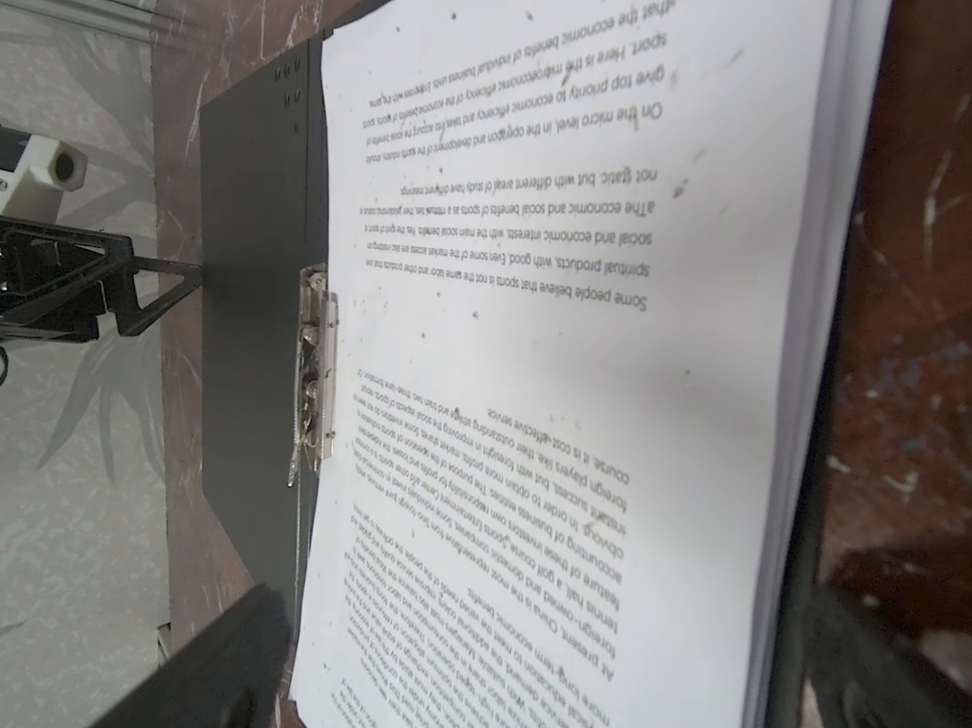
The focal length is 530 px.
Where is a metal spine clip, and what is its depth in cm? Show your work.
Pixel: (318, 301)
Opposite edges: (310, 469), (322, 264)
Span in the image = sqrt((322 - 310)^2 + (469 - 264)^2) = 205 px
True span ≈ 9.8 cm
Depth = focal length * true span / span in the image = 530 * 9.8 / 205 = 25.3 cm
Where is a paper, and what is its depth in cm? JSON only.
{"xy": [571, 103], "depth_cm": 13.2}
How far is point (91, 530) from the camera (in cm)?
63.5
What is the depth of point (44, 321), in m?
0.361
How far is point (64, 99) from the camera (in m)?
0.638
